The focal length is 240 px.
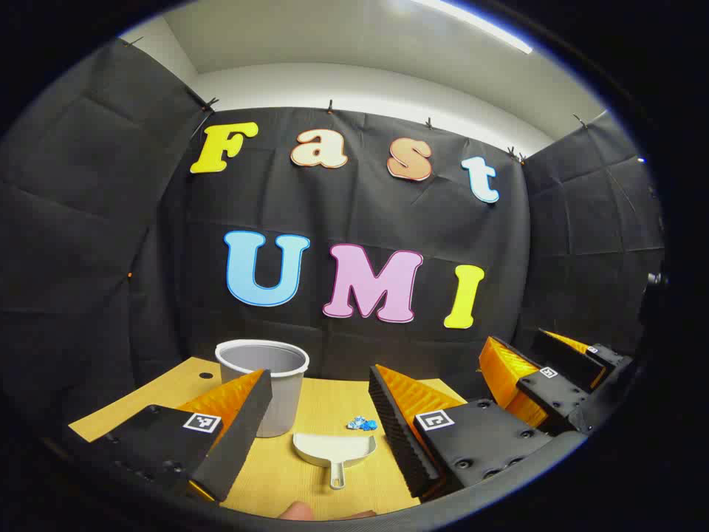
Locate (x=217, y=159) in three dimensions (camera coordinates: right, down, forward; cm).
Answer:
(-46.8, -44.3, 65.8)

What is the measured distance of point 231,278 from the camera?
25.26 inches

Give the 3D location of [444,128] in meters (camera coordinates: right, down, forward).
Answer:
(0.449, -0.705, 0.861)

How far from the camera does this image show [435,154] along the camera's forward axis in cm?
80.8

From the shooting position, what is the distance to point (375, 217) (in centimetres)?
72.8

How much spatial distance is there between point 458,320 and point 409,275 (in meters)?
0.269

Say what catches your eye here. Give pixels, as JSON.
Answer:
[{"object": "wooden desk", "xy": [316, 403]}, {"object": "pale garbage bin", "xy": [286, 396]}, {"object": "dustpan", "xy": [335, 448]}]

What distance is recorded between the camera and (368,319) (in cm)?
71.5

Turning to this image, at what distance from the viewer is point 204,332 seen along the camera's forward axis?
62.0 cm

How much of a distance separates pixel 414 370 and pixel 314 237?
24.10 inches

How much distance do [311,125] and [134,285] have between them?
0.895 m

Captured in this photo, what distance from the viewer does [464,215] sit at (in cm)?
79.4

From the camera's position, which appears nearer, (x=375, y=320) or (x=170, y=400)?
(x=170, y=400)

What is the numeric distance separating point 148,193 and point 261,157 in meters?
0.414

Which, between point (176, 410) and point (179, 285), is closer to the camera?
point (176, 410)

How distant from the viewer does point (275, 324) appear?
66.5 centimetres

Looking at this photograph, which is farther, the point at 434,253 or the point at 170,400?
the point at 434,253

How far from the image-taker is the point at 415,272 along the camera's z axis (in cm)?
74.5
